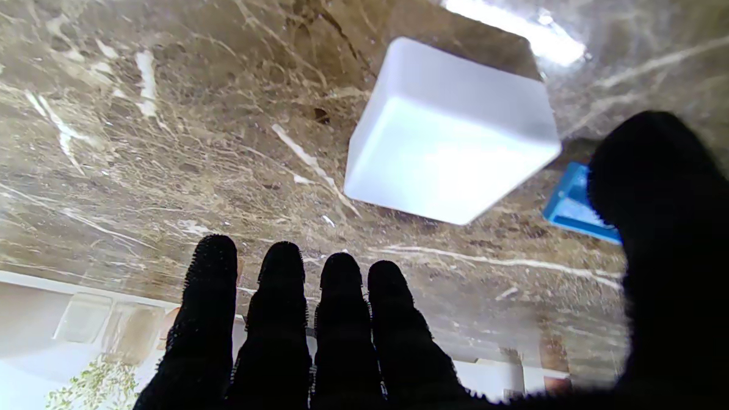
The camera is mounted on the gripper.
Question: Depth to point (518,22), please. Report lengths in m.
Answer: 0.104 metres

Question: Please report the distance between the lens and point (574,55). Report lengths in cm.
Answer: 11.1 centimetres

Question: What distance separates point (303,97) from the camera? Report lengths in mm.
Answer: 135 millimetres

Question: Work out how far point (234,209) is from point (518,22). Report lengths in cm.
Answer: 19.1 centimetres

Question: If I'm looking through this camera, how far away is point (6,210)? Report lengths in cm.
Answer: 27.1 centimetres

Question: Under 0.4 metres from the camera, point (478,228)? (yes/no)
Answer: Yes

